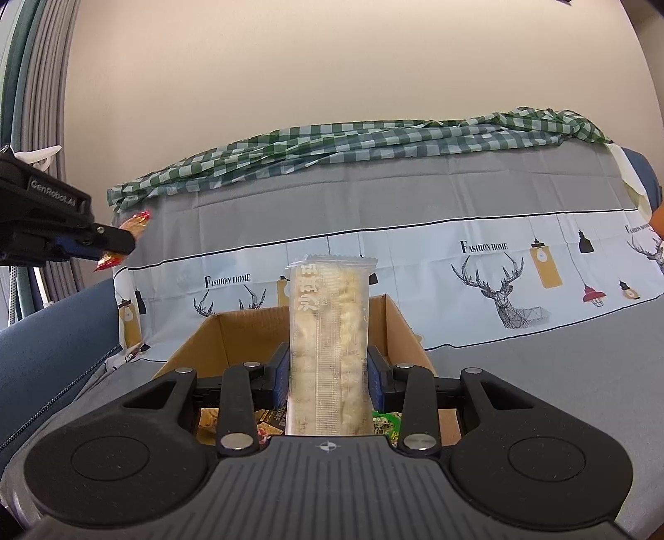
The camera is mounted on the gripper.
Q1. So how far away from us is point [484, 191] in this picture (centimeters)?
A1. 68.8 cm.

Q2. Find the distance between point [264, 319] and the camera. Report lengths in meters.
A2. 0.472 m.

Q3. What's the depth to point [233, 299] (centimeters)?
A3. 70.7 cm.

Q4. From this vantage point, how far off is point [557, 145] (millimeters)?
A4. 693 mm.

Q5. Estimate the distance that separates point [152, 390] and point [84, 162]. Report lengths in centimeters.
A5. 127.0 cm.

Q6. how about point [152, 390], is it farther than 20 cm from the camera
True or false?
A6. False.

